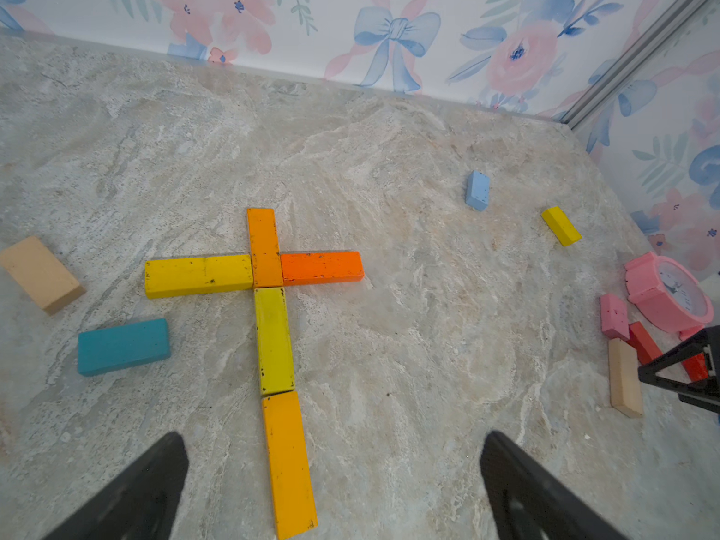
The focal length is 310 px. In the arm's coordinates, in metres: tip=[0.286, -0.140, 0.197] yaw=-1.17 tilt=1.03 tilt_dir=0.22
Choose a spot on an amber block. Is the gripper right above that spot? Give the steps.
Amber block: at (288, 463)
Where the gripper would land: (271, 456)
Error right in the picture: about 0.014 m
Error up in the picture: about -0.004 m
Picture right, in the arm's axes = (cos(yaw), sin(yaw)) = (cos(-1.17), sin(-1.17)) = (0.390, -0.921)
Picture up, in the arm's axes = (-sin(yaw), cos(yaw)) = (0.921, 0.390)
Move = error right * picture right + error up * picture up = 0.014 * (0.390, -0.921) + (-0.004) * (0.921, 0.390) = (0.002, -0.014) m
Target = tip + move = (0.286, -0.140) + (0.002, -0.014) = (0.288, -0.154) m
Length of the move = sqrt(0.002^2 + (-0.014)^2) = 0.014 m
Lined up (within 0.02 m)? 0.014 < 0.02, so yes
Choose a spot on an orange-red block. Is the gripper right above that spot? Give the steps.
Orange-red block: at (320, 267)
Where the gripper would land: (271, 456)
Error right in the picture: about 0.033 m
Error up in the picture: about 0.159 m
Picture right, in the arm's axes = (cos(yaw), sin(yaw)) = (cos(-1.17), sin(-1.17)) = (0.390, -0.921)
Picture up, in the arm's axes = (-sin(yaw), cos(yaw)) = (0.921, 0.390)
Move = error right * picture right + error up * picture up = 0.033 * (0.390, -0.921) + 0.159 * (0.921, 0.390) = (0.159, 0.032) m
Target = tip + move = (0.286, -0.140) + (0.159, 0.032) = (0.445, -0.108) m
Length of the move = sqrt(0.159^2 + 0.032^2) = 0.162 m
Lined up (within 0.02 m)? 0.162 >= 0.02, so no
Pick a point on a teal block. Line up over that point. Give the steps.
Teal block: at (122, 345)
Where the gripper would land: (271, 456)
Error right in the picture: about -0.121 m
Error up in the picture: about 0.069 m
Picture right, in the arm's axes = (cos(yaw), sin(yaw)) = (cos(-1.17), sin(-1.17)) = (0.390, -0.921)
Picture up, in the arm's axes = (-sin(yaw), cos(yaw)) = (0.921, 0.390)
Move = error right * picture right + error up * picture up = -0.121 * (0.390, -0.921) + 0.069 * (0.921, 0.390) = (0.016, 0.138) m
Target = tip + move = (0.286, -0.140) + (0.016, 0.138) = (0.302, -0.002) m
Length of the move = sqrt(0.016^2 + 0.138^2) = 0.139 m
Lined up to begin with (within 0.02 m)? 0.139 >= 0.02, so no
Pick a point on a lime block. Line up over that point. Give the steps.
Lime block: at (273, 341)
Where the gripper would land: (271, 456)
Error right in the picture: about -0.007 m
Error up in the picture: about 0.083 m
Picture right, in the arm's axes = (cos(yaw), sin(yaw)) = (cos(-1.17), sin(-1.17)) = (0.390, -0.921)
Picture up, in the arm's axes = (-sin(yaw), cos(yaw)) = (0.921, 0.390)
Move = error right * picture right + error up * picture up = -0.007 * (0.390, -0.921) + 0.083 * (0.921, 0.390) = (0.074, 0.039) m
Target = tip + move = (0.286, -0.140) + (0.074, 0.039) = (0.360, -0.101) m
Length of the move = sqrt(0.074^2 + 0.039^2) = 0.084 m
Lined up to begin with (within 0.02 m)? 0.084 >= 0.02, so no
